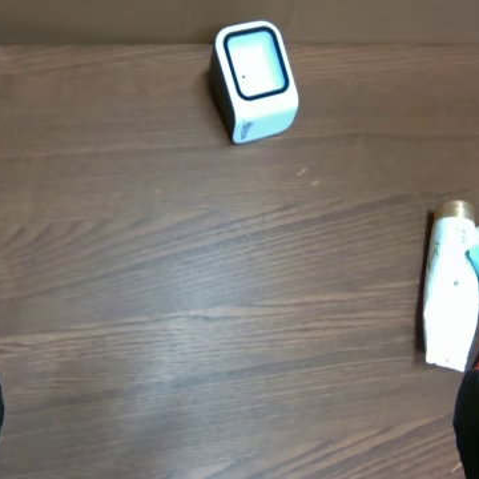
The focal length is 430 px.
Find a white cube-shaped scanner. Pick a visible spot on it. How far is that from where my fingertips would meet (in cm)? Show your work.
Where the fingertips would meet: at (217, 393), depth ≈ 9.5 cm
White cube-shaped scanner: at (253, 87), depth ≈ 52.7 cm
Ahead = object depth - fingertip depth = 52.7 - 9.5 = 43.2 cm
Right of the fingertips ≈ 4.0 cm
Down from the fingertips ≈ -22.1 cm
Distance = sqrt(ahead^2 + right^2 + down^2) = sqrt(43.2^2 + 4.0^2 + (-22.1)^2) = 48.7 cm
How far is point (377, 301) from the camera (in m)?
0.55
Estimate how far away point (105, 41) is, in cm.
59.2
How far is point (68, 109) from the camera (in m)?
0.55
